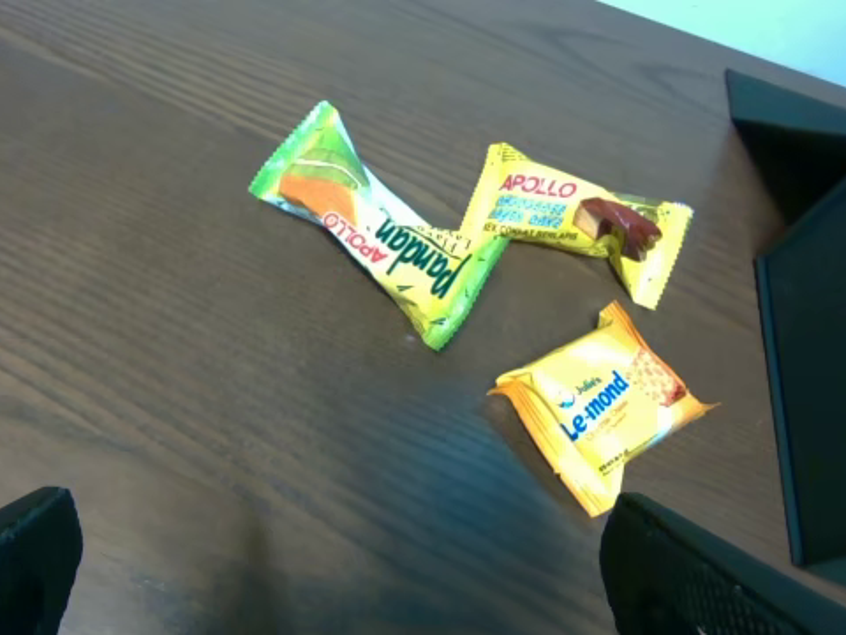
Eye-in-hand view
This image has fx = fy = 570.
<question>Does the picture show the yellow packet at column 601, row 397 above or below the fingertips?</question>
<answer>The yellow packet at column 601, row 397 appears above the fingertips in the picture.</answer>
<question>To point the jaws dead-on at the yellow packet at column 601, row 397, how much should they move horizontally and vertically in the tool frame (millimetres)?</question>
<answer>The in-plane displacement from the gripper axis to the yellow packet at column 601, row 397 amounts to 101 mm to the right and 51 mm down.</answer>
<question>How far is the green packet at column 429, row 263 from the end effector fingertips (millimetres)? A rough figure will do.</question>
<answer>Distance from the claw tips to the green packet at column 429, row 263 is estimated at 161 mm.</answer>
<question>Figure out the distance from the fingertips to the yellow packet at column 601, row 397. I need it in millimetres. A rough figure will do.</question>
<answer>From the fingertips, the distance to the yellow packet at column 601, row 397 comes to 160 mm.</answer>
